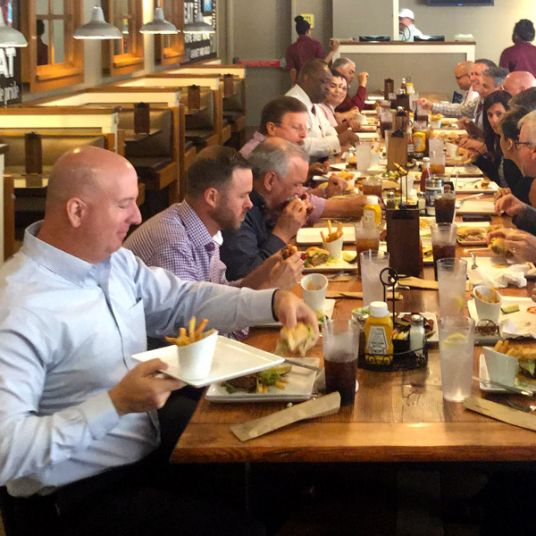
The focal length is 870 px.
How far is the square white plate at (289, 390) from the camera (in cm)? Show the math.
Edge pixels: (213, 384), (322, 375)
True span ~ 22.2 cm
Apparent span = sqrt((322 - 213)**2 + (384 - 375)**2) = 109 px
Distance from the camera = focal length * true span / apparent span = 870 * 22.2 / 109 = 177.2 cm
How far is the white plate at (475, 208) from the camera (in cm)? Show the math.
Edge pixels: (456, 207), (494, 206)
True span ~ 17.0 cm
Apparent span = sqrt((494 - 456)**2 + (207 - 206)**2) = 38 px
Distance from the camera = focal length * true span / apparent span = 870 * 17.0 / 38 = 389.2 cm
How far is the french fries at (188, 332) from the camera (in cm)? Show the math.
Edge pixels: (169, 343), (207, 320)
True span ~ 8.3 cm
Apparent span = sqrt((207 - 169)**2 + (343 - 320)**2) = 44 px
Distance from the camera = focal length * true span / apparent span = 870 * 8.3 / 44 = 164.1 cm
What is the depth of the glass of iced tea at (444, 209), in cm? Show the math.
Edge pixels: (445, 192), (445, 223)
True span ~ 11.6 cm
Apparent span = 223 - 192 = 31 px
Distance from the camera = focal length * true span / apparent span = 870 * 11.6 / 31 = 325.5 cm
